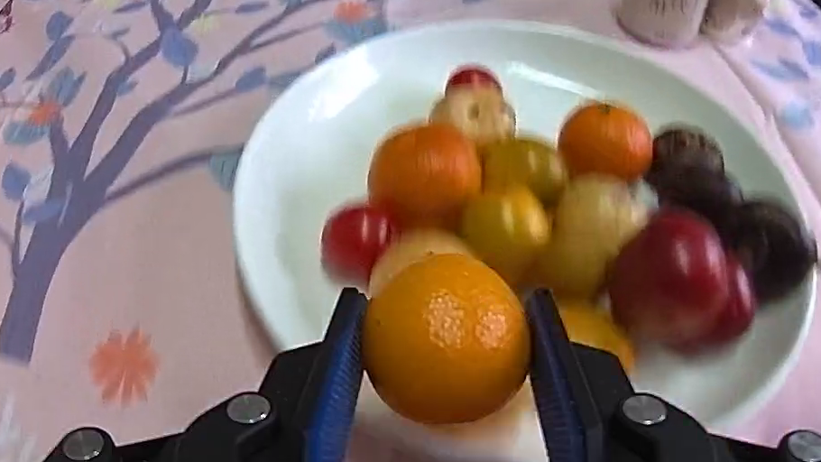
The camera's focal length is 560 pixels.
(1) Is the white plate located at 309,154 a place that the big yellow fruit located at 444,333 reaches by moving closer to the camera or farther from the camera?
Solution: Farther
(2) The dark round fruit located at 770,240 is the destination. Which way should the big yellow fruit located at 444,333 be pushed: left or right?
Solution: Right
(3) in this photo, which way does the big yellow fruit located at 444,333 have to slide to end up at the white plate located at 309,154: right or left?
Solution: Left
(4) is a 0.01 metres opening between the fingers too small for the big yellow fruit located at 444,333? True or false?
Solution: True
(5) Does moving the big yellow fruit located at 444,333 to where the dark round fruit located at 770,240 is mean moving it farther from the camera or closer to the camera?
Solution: Farther
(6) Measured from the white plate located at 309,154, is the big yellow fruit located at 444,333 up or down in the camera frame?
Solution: Down
